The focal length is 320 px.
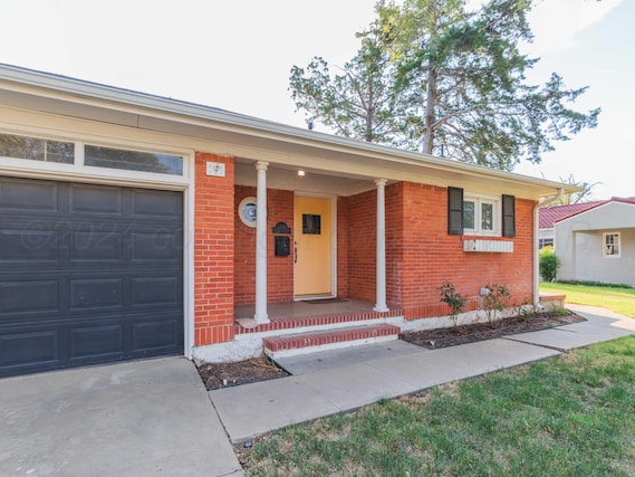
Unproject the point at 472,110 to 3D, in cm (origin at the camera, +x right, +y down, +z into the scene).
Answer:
(507, -422, 1065)

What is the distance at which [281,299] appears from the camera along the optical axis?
19.3ft

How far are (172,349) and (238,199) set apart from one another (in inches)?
105

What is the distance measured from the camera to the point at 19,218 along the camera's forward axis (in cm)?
305

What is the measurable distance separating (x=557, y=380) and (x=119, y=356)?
4735mm

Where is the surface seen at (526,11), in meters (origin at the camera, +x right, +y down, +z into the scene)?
(5.63, -6.13, 8.84)

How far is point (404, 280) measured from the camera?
5.31 metres

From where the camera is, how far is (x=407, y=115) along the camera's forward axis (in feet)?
39.5

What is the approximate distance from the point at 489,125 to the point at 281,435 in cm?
1130

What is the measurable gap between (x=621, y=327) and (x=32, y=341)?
8808 millimetres

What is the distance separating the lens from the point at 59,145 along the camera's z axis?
10.3 ft

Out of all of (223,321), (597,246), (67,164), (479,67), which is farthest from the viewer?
(597,246)

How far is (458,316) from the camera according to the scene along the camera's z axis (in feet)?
19.4

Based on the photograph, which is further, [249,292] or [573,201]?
[573,201]

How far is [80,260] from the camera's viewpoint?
3291 millimetres

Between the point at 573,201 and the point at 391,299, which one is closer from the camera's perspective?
the point at 391,299

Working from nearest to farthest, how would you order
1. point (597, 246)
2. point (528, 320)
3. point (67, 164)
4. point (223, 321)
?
point (67, 164)
point (223, 321)
point (528, 320)
point (597, 246)

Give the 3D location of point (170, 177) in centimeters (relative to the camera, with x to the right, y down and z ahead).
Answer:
(-171, -71, 363)

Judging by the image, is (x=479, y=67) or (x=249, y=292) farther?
(x=479, y=67)

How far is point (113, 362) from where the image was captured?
11.2 feet

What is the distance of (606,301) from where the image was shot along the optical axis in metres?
9.13

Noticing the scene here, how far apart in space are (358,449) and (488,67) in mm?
11036

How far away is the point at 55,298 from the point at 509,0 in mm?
12206
